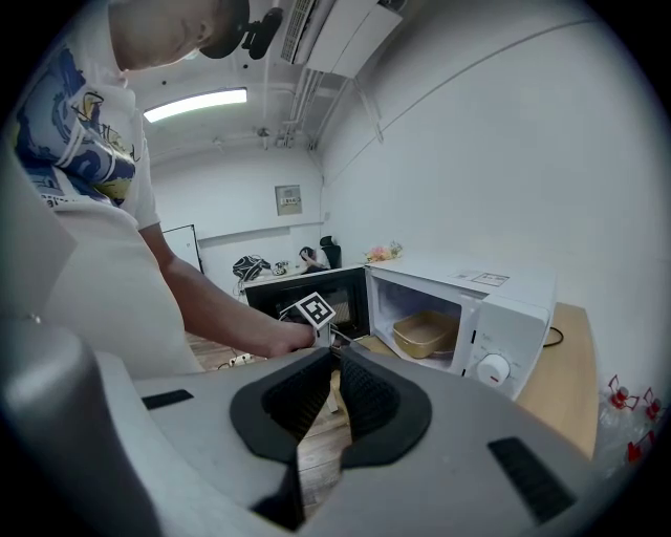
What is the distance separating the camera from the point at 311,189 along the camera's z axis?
2.772m

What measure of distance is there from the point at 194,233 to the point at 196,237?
0.542 ft

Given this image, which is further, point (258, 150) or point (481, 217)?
point (258, 150)

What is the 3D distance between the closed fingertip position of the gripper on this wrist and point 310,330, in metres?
0.172

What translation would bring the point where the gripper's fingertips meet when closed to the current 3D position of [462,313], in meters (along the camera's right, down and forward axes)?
(0.199, 0.016, 0.093)

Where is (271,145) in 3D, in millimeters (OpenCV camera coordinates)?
(-1199, -2246, 2365)

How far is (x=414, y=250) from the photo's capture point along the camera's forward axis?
4.113 ft

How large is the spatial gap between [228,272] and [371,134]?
9.555 feet

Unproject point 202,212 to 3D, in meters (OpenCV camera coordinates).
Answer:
(-2.263, -0.938, 2.142)

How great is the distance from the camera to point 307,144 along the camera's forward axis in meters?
2.564

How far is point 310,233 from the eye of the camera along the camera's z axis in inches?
113.92

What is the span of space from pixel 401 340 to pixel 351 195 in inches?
78.15

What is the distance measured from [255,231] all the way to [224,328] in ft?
9.033

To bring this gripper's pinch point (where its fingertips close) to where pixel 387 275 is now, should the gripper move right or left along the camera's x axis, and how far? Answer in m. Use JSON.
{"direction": "right", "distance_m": 0.132}

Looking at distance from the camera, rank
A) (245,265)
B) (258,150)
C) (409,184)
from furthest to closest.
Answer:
(258,150), (245,265), (409,184)

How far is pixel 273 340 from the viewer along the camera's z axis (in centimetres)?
22.8

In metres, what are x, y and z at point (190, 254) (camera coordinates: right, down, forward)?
(-2.315, -0.212, 1.987)

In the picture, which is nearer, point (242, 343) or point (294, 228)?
point (242, 343)

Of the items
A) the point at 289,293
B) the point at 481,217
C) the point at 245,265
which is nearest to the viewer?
the point at 289,293

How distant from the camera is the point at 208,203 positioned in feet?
7.076

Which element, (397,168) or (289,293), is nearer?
(289,293)

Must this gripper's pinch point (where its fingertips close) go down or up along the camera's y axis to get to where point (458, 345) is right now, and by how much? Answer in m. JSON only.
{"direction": "down", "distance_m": 0.076}

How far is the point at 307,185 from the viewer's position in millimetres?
2734

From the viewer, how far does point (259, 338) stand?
0.718ft

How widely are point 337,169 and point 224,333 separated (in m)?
2.561

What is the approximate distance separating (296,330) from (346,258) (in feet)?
7.427

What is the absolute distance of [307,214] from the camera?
2815mm
